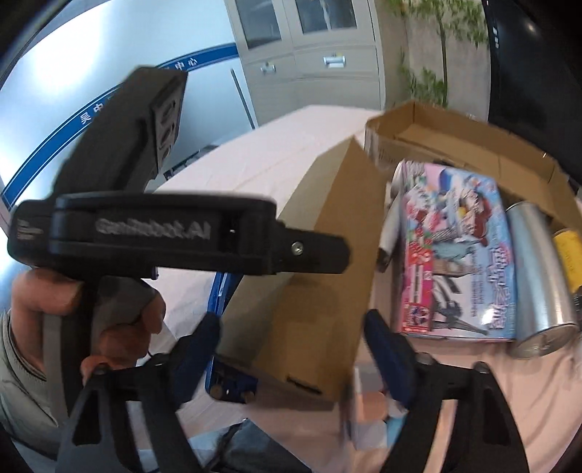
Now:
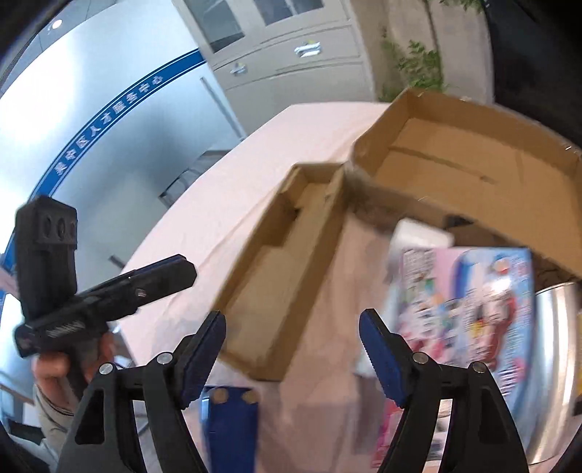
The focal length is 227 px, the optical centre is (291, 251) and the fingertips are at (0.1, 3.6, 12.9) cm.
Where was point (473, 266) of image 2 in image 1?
[454, 176]
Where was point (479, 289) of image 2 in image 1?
[461, 189]
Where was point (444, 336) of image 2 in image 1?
[439, 211]
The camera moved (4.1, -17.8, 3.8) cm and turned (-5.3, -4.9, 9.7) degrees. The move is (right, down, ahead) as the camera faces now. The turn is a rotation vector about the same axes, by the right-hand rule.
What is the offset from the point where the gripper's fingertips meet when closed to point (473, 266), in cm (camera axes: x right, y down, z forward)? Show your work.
Match in image 1: (454, 176)
Lens distortion: too large to triangulate
Depth by eye ≈ 17.0 cm
Right of the camera ≈ 18.0 cm
Down from the camera ≈ 1.5 cm
Offset = (right, down, depth) − fingertips = (18.0, 1.5, 17.0) − (0.1, 3.6, 12.9) = (17.9, -2.1, 4.1) cm
If I closed now, would that point be between the fingertips? no
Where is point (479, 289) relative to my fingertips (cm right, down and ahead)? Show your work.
Match in image 1: (461, 189)
Lens distortion: too large to triangulate
Depth by eye ≈ 16.2 cm
Right of the camera ≈ 18.4 cm
Down from the camera ≈ 3.7 cm
Offset = (right, down, depth) − fingertips = (18.4, 3.7, 16.2) − (0.1, 3.6, 12.9) = (18.3, 0.1, 3.3) cm
If I closed now, would that point be between the fingertips? no
